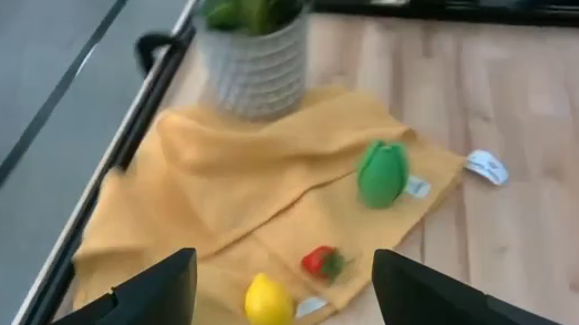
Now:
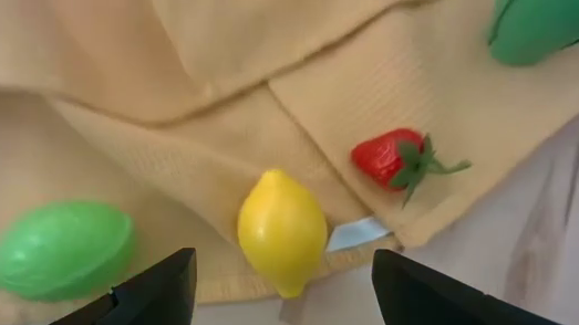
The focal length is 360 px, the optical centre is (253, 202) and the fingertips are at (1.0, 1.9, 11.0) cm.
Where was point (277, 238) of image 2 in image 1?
[266, 307]
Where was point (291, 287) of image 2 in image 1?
out of view
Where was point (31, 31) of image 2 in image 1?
[137, 221]
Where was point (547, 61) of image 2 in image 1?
[393, 205]
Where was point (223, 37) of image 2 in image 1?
[227, 212]
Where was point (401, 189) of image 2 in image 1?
[326, 276]
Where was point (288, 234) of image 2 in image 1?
[271, 304]
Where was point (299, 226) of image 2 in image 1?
[276, 299]
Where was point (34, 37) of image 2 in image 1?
[139, 223]
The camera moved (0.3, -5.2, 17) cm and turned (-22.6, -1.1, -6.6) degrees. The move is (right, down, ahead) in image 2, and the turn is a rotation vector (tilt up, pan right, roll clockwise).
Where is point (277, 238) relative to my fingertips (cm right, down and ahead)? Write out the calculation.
Match in image 1: (266, 307)
Lens distortion: small
Without the rotation = (266, 307) rotated by (22.6, 1.1, 6.6) degrees = (269, 163)
Disparity in y = 163 − 238 = -75 px
Pixels from centre = 163 − 202 = -39 px
Depth = (focal length × move down − pixels from centre × move ahead) / disparity = (360 × (-5.2) − (-39) × 17) / (-75) = (-1872 − (-663)) / (-75) = -1209 / (-75) = 16.1 cm
Right of the camera = (x − centre x) × depth / focal length = (277 − 253) × 16.1 / 360 = 1.1 cm
Down from the camera = (y − centre y) × depth / focal length = (238 − 202) × 16.1 / 360 = 1.6 cm
From the fingertips = (right, down, depth) − fingertips = (1.1, 1.6, 16.1) − (1.0, 1.9, 11.0) = (0.1, -0.3, 5.1) cm
Between the fingers? no
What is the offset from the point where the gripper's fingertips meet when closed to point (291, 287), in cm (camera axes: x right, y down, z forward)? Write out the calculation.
Match in image 1: out of view, so can't triangulate
Depth by eye ≈ 17.8 cm
Right of the camera = (x − centre x) × depth / focal length = (291 − 253) × 17.8 / 360 = 1.9 cm
Down from the camera = (y − centre y) × depth / focal length = (287 − 202) × 17.8 / 360 = 4.2 cm
From the fingertips = (right, down, depth) − fingertips = (1.9, 4.2, 17.8) − (1.0, 1.9, 11.0) = (0.9, 2.3, 6.8) cm
Between the fingers? no
